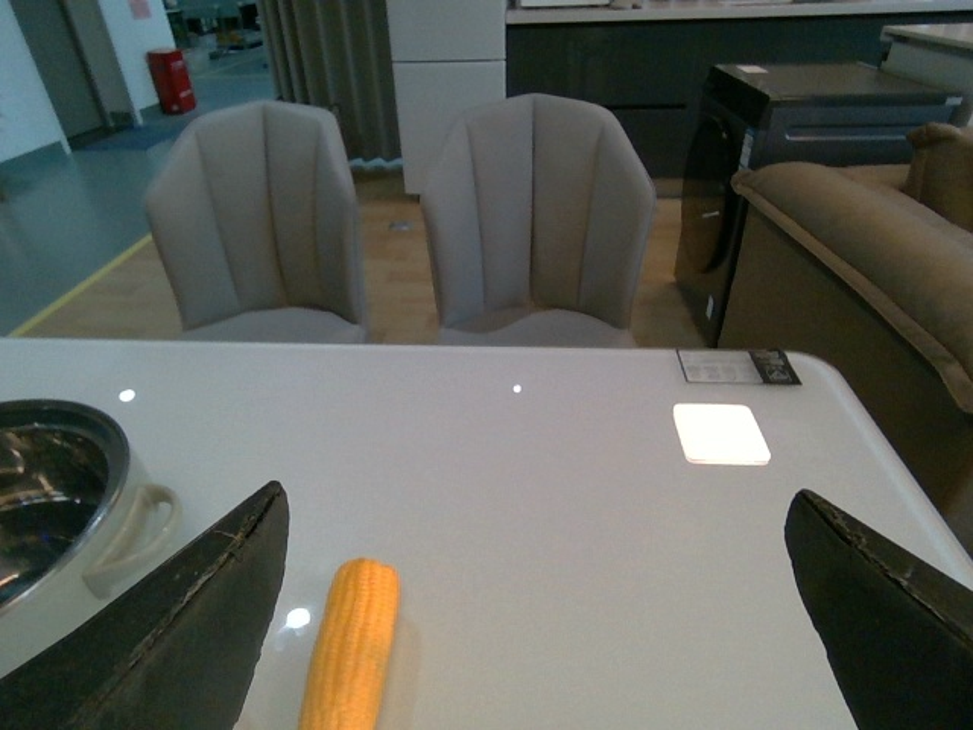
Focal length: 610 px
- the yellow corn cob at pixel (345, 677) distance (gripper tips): 0.333 meters.
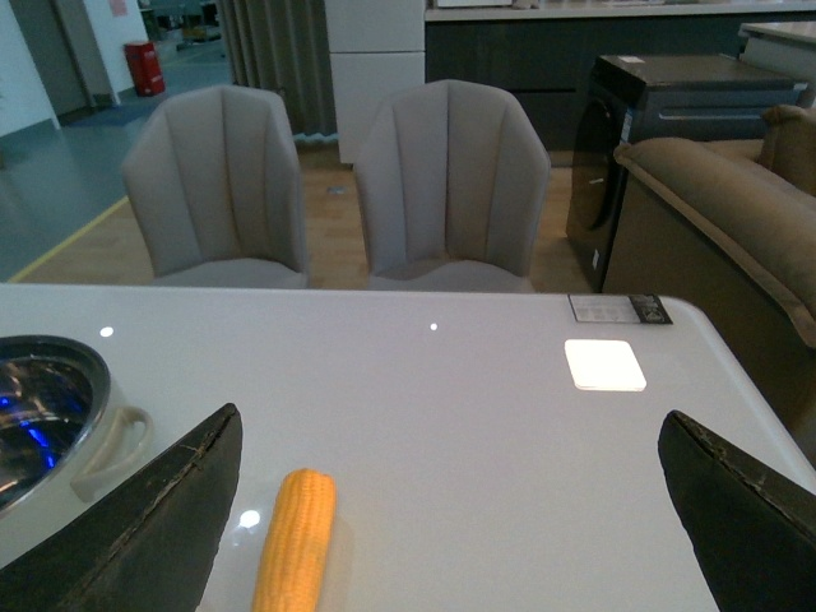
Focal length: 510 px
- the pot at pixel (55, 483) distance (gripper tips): 0.359 meters.
